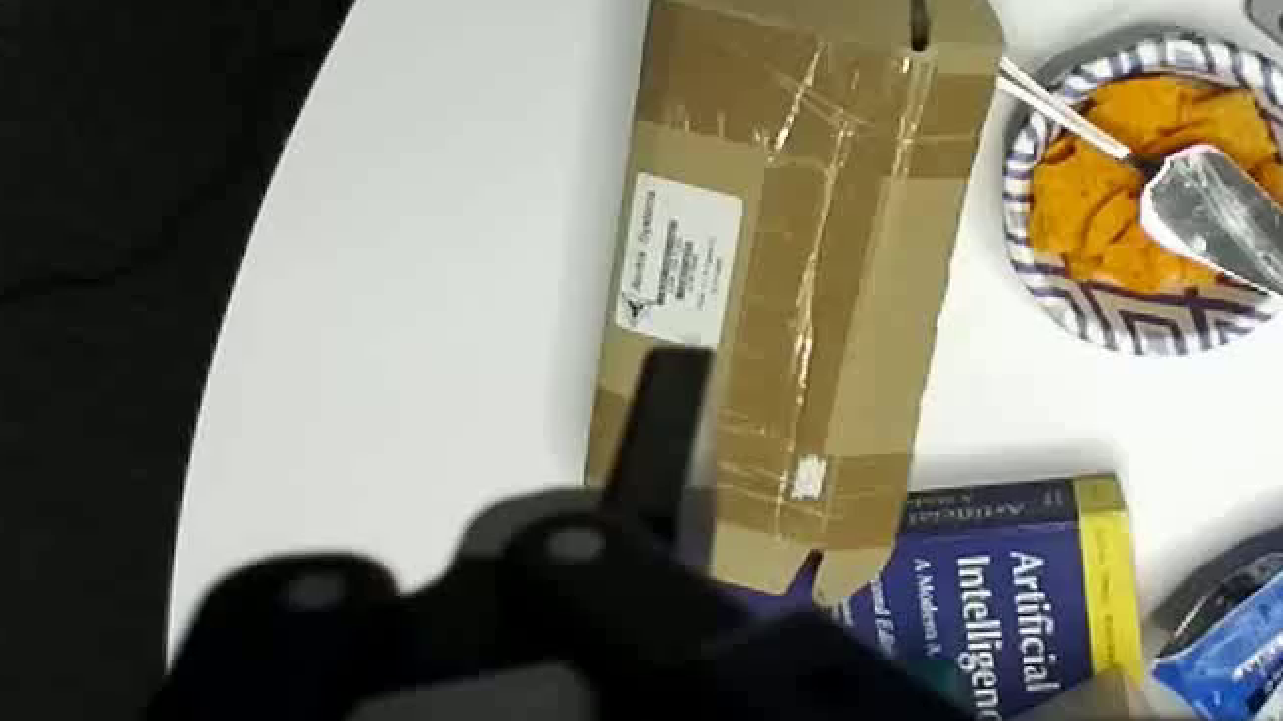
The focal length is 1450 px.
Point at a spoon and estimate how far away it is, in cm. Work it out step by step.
Location: (1220, 224)
Endpoints: (1141, 222), (1212, 146)
Span in pixels = √((1212 − 1141)² + (222 − 146)²) = 104 px
Physical span ≈ 4.5 cm
Distance from the camera = focal length × physical span ÷ span in pixels = 1450 × 4.5 ÷ 104 = 62.7 cm
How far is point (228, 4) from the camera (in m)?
1.466
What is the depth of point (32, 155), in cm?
152.7
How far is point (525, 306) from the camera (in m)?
0.726
